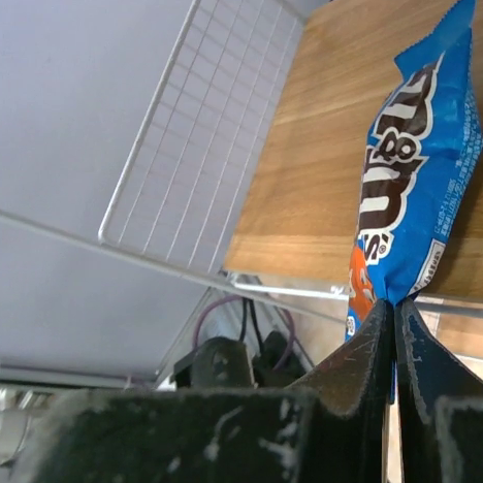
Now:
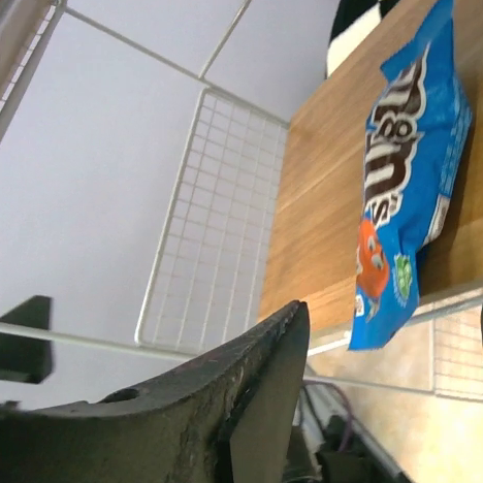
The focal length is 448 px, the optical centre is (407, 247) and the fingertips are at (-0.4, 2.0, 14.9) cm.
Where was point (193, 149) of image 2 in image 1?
[194, 24]
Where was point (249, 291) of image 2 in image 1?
[229, 204]
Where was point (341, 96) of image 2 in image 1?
[380, 15]
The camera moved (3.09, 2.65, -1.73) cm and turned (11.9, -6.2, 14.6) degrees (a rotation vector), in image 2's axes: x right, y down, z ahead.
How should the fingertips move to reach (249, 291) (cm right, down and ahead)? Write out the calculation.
Match in image 1: (229, 204)
Lens distortion: small
Corrected for the turn = (229, 204) rotated by (-11.9, 6.2, -14.6) degrees = (288, 336)
Shift in y = 336 - 291 = 45 px
Pixels from centre = 336 - 247 = 89 px
Depth = (focal length · move down - pixels from centre · move ahead) / shift = (448 · 2.65 - 89 · (-1.73)) / 45 = (1187.2 - (-153.97)) / 45 = 1341.17 / 45 = 29.8 cm
Right of the camera = (x - centre x) · depth / focal length = (249 - 407) · 29.8 / 448 = -10.5 cm
Down from the camera = (y - centre y) · depth / focal length = (291 - 247) · 29.8 / 448 = 2.9 cm
From the fingertips = (right, down, depth) - fingertips = (-10.5, 2.9, 29.8) - (-0.4, 2.0, 14.9) = (-10.1, 0.9, 14.9) cm
If I closed now, would that point be between the fingertips? no
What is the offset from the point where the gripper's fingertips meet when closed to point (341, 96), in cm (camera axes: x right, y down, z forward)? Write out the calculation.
Match in image 1: (380, 15)
Lens distortion: small
Corrected for the turn = (380, 15) rotated by (-11.9, 6.2, -14.6) degrees = (387, 130)
Shift in x = 387 - 341 = 46 px
Pixels from centre = 387 - 407 = -20 px
Depth = (focal length · move right - pixels from centre · move ahead) / shift = (448 · 3.09 - (-20) · (-1.73)) / 46 = (1384.32 - 34.6) / 46 = 1349.72 / 46 = 29.3 cm
Right of the camera = (x - centre x) · depth / focal length = (341 - 407) · 29.3 / 448 = -4.3 cm
Down from the camera = (y - centre y) · depth / focal length = (96 - 247) · 29.3 / 448 = -9.9 cm
From the fingertips = (right, down, depth) - fingertips = (-4.3, -9.9, 29.3) - (-0.4, 2.0, 14.9) = (-3.9, -11.9, 14.4) cm
If I closed now, would that point be between the fingertips? no
